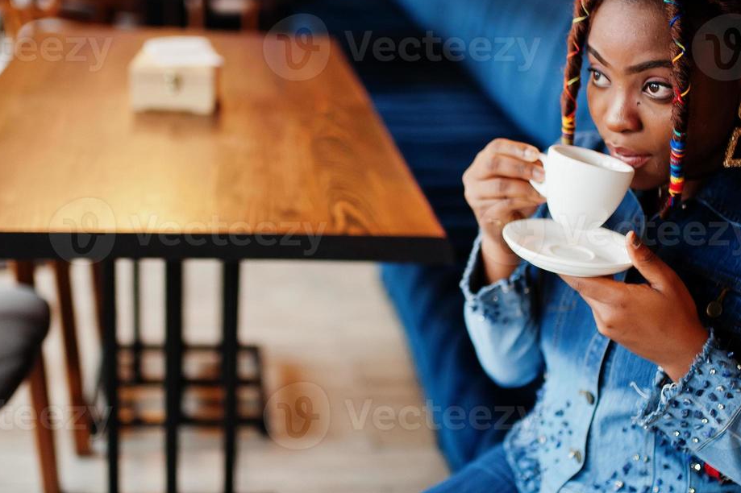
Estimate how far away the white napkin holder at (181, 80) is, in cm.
173.8
